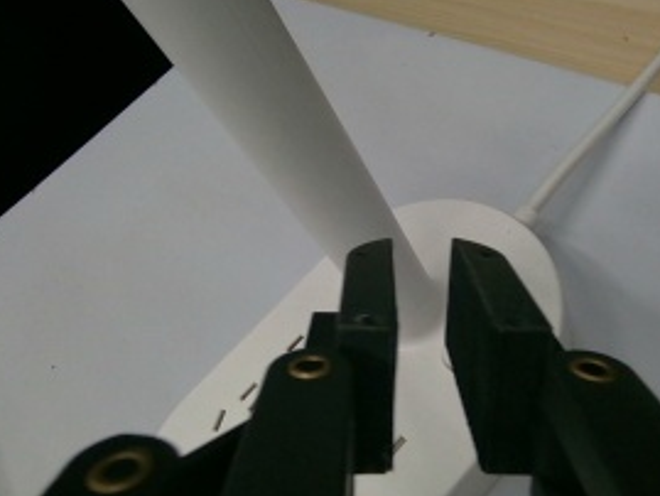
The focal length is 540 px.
In terms of depth, which comes first from the camera: the spot at pixel [295, 136] or the spot at pixel [177, 322]?
Answer:
the spot at pixel [295, 136]
Distance from the spot at pixel [177, 286] to the spot at pixel [614, 35] in millimeters?
Answer:
~273 mm
Looking at this photo, what's the depth of the spot at pixel [423, 207] in millimeters?
Answer:
~211 mm
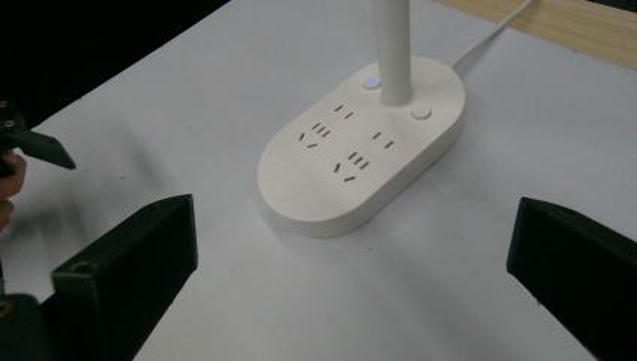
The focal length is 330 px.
Distance from the spot at pixel [483, 259] to the spot at pixel [284, 300] in millimeters?
Answer:
~133 mm
Looking at this photo, what's the depth of the spot at pixel [391, 289] in millimeters?
Answer:
~212 mm
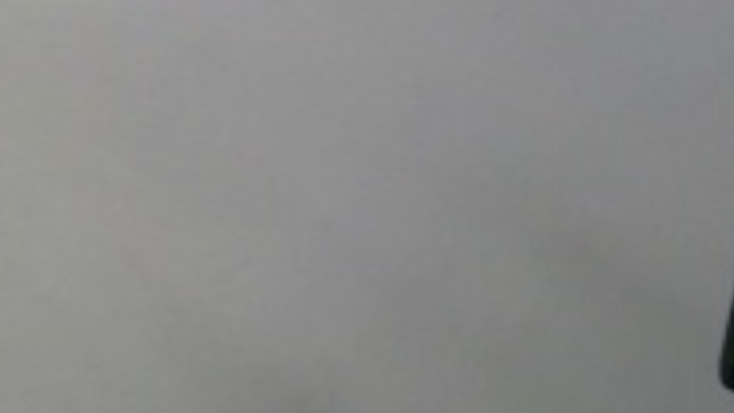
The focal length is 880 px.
Distance from the spot at pixel [6, 138] to the spot at pixel [26, 114] in millimeters?
Answer:
~9 mm
Looking at this photo, what's the depth of the spot at pixel [639, 74] in millimeters?
Answer:
~215 mm
